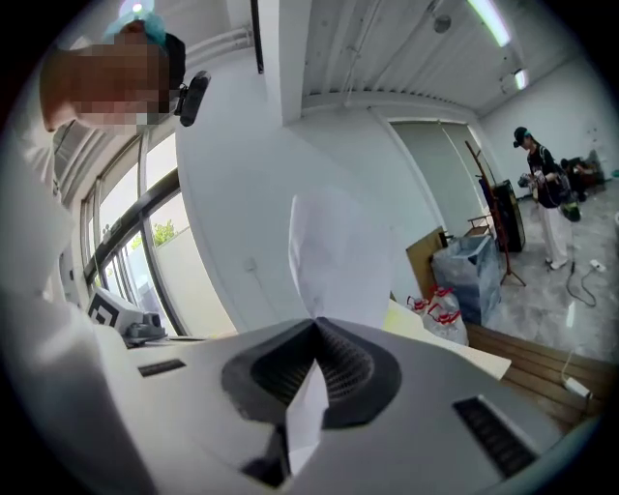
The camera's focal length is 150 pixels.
Which is farther from the spot the photo was taken from, pixel (183, 267) or pixel (223, 224)?
Answer:
pixel (183, 267)
Camera distance of pixel (272, 258)?
Answer:
around 1.16 metres
How far does pixel (280, 141) lie from the point of view of this shot?
Answer:
around 1.22 metres
